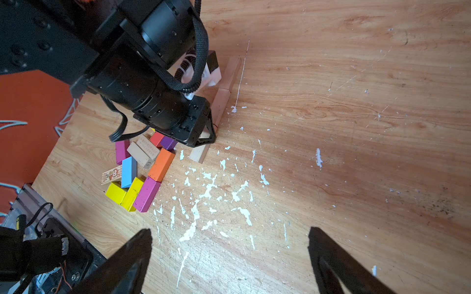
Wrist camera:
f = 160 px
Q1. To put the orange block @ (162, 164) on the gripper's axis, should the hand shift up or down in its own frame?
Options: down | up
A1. down

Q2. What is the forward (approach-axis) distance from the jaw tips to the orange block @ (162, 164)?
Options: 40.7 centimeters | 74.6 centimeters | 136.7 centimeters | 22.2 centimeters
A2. 22.2 centimeters

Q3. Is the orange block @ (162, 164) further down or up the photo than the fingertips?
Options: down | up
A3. up

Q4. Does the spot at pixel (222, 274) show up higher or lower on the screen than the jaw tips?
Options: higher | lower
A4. lower

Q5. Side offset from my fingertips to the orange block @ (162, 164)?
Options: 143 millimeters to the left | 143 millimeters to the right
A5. 143 millimeters to the left

